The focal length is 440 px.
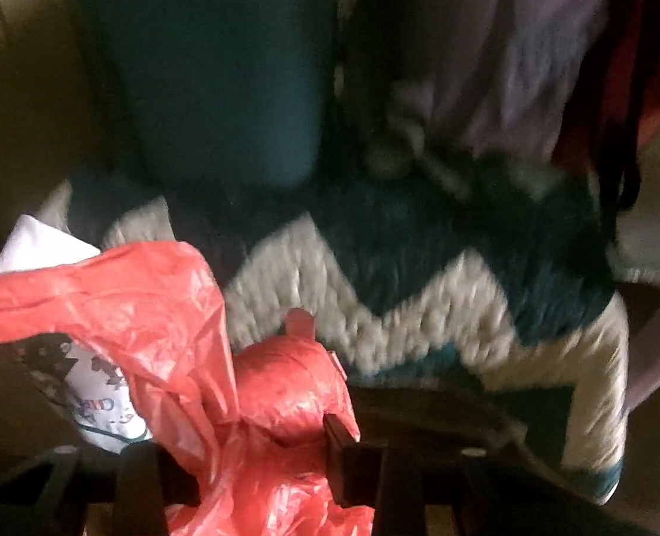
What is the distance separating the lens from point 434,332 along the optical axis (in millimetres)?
366

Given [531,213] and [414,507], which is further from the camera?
[531,213]

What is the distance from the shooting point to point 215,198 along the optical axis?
1.278 feet

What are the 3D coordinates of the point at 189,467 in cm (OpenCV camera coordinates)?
(-3.1, 4.5, 8.7)

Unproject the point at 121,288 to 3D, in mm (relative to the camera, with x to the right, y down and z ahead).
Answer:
(-41, 3, 80)

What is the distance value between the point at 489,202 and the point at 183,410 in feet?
1.224

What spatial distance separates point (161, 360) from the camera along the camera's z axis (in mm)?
84

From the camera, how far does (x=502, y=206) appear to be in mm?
394

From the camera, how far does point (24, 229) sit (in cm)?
17.6

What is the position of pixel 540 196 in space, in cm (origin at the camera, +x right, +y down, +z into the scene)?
(21.8, -7.8, 41.1)

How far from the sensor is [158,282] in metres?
0.086

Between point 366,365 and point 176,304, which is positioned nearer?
point 176,304

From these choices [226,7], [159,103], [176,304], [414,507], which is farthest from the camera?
[159,103]

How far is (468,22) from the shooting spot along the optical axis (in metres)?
0.320

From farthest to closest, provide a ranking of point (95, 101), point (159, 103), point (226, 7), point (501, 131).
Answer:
point (95, 101) > point (501, 131) > point (159, 103) > point (226, 7)

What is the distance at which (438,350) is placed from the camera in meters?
0.384

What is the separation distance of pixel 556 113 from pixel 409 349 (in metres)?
0.277

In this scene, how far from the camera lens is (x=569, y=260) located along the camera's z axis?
1.150ft

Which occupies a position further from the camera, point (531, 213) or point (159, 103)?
point (531, 213)

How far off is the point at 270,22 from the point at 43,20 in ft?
2.072

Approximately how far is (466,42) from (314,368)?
1.089 ft

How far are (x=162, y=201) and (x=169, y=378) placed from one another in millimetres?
339

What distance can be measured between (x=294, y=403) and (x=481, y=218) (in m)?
0.316
